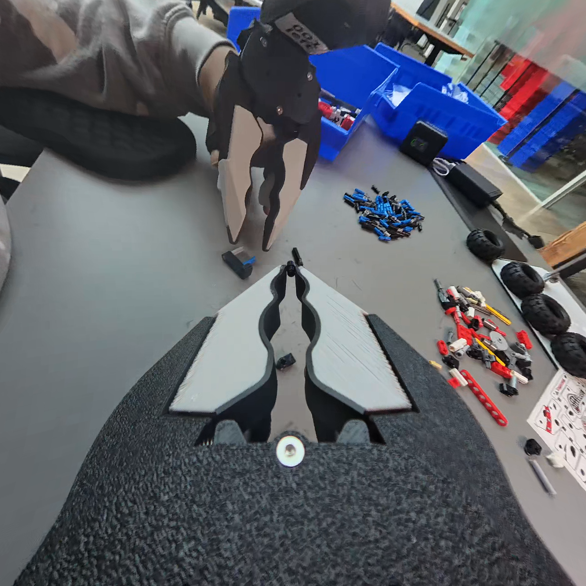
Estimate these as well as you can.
[INFO] Distance (the surface at (426, 27), the surface at (504, 222)): 299.4 cm.
[INFO] the surface at (504, 222) z-depth: 50.3 cm.
[INFO] the surface at (65, 45) depth: 21.0 cm.
[INFO] depth at the surface at (426, 27): 225.6 cm.
[INFO] the surface at (0, 582) ↔ the surface at (189, 256) distance: 19.4 cm.
[INFO] the surface at (0, 582) depth estimate: 10.2 cm.
